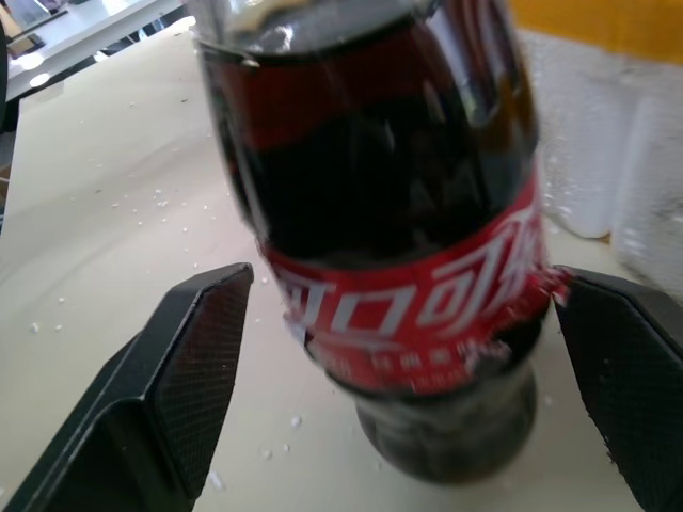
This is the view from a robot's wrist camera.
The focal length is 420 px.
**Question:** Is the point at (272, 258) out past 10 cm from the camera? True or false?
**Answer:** false

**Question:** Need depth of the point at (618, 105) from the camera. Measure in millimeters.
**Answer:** 119

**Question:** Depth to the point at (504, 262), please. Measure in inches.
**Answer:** 2.9

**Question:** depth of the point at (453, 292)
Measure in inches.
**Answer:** 2.8

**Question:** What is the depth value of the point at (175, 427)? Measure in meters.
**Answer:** 0.062

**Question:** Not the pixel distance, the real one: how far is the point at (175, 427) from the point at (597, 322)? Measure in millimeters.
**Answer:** 75

